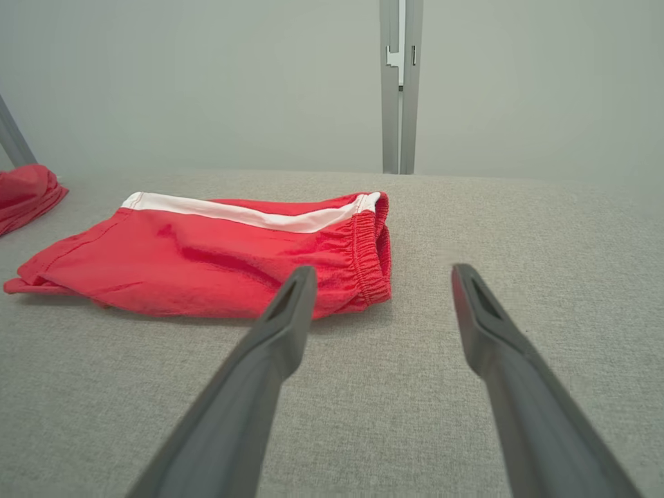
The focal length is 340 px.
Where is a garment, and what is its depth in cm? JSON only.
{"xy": [205, 256], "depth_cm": 27.8}
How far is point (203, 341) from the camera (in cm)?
24.7
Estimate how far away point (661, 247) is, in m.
0.328
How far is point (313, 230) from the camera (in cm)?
29.2
